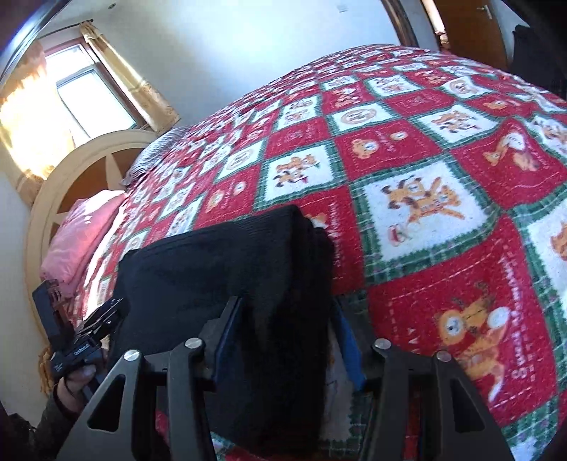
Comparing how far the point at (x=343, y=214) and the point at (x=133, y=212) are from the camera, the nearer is the point at (x=343, y=214).
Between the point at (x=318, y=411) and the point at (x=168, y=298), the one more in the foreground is the point at (x=318, y=411).
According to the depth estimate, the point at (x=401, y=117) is 20.5 centimetres from the camera.
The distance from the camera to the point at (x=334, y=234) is 15.0 centimetres.
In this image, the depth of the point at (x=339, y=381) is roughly 9.3 centimetres.
